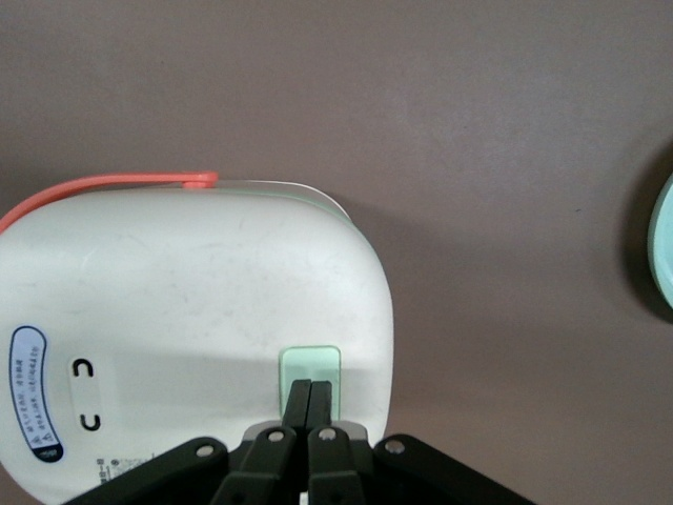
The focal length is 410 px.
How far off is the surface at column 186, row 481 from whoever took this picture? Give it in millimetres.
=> 94 mm
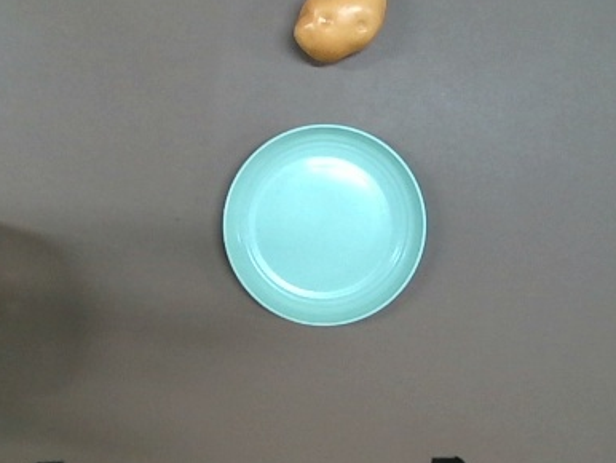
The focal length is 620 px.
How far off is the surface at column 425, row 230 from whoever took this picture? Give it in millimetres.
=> 605 mm
